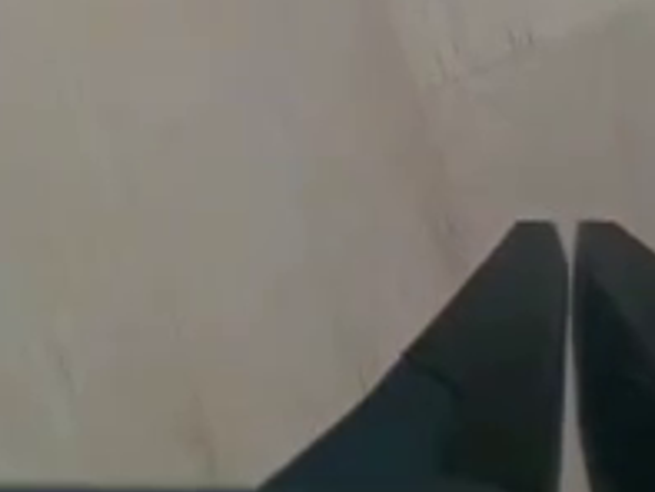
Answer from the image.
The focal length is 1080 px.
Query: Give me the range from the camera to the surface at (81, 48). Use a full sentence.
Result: Along the camera's viewing axis, the surface at (81, 48) is 6.9 inches out.
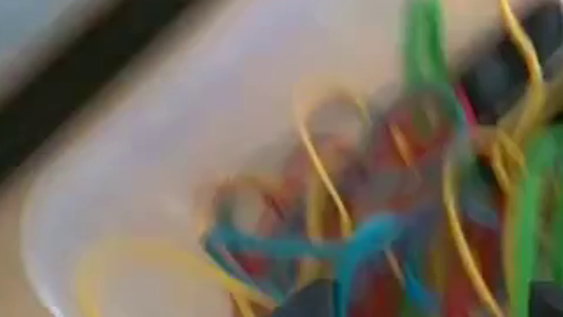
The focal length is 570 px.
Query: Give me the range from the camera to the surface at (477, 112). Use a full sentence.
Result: Along the camera's viewing axis, the surface at (477, 112) is 7.6 inches out.
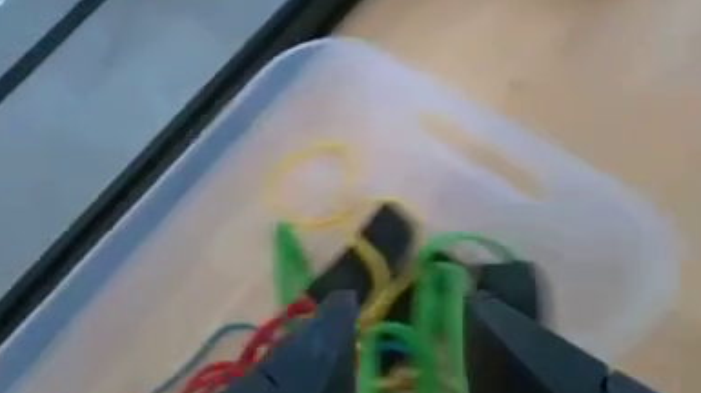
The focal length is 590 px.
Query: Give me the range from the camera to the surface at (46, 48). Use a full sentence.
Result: Along the camera's viewing axis, the surface at (46, 48) is 49.7 inches out.
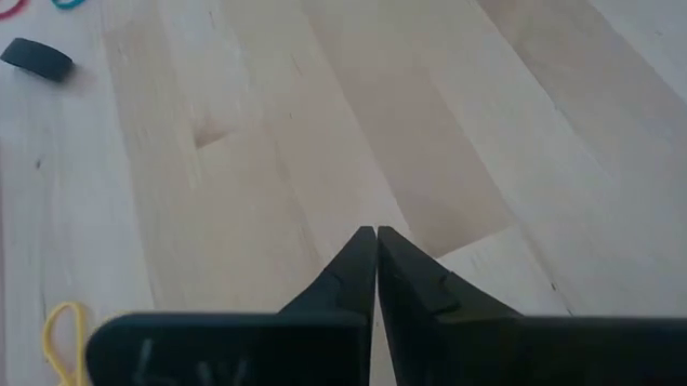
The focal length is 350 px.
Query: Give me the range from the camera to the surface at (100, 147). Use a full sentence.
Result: Along the camera's viewing axis, the surface at (100, 147) is 8.9 inches out.
